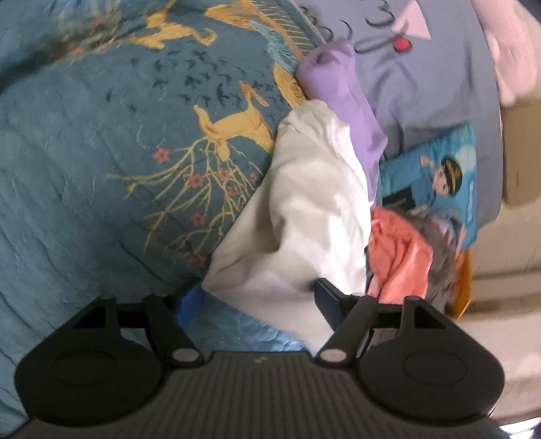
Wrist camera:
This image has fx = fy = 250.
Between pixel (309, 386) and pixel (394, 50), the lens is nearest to pixel (309, 386).
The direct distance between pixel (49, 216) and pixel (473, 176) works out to 0.81 m.
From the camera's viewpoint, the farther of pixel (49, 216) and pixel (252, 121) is pixel (252, 121).
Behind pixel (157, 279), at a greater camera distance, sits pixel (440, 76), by 0.28 m.
